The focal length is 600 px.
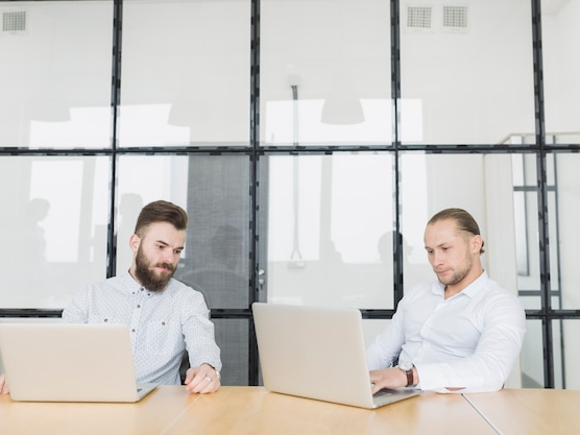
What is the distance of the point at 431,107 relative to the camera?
314cm

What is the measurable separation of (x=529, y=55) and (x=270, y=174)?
1.49m

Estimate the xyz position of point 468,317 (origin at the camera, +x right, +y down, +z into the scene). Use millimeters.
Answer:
(701, 393, 2344)

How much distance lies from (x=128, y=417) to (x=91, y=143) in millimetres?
2039

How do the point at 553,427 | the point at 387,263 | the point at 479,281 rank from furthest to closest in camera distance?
the point at 387,263
the point at 479,281
the point at 553,427

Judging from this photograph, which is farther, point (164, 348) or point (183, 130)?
point (183, 130)

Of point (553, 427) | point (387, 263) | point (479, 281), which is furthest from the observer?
point (387, 263)

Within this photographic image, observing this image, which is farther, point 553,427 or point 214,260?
point 214,260

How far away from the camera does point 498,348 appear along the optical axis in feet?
6.53

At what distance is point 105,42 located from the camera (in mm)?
3280

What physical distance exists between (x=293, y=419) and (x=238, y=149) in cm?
190

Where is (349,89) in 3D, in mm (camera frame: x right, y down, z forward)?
(318, -681, 3181)

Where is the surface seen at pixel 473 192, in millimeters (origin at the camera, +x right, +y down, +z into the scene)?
(945, -129, 3087)

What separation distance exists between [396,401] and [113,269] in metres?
1.96

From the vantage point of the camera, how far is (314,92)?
319cm

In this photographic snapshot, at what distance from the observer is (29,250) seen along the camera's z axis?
126 inches

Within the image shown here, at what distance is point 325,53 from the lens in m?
3.20

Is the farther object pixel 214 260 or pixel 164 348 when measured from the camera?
pixel 214 260

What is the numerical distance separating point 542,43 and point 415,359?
71.3 inches

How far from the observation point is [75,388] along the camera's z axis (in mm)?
1665

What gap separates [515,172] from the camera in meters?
3.11

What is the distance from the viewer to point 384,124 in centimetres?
316

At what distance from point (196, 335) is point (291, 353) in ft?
2.37
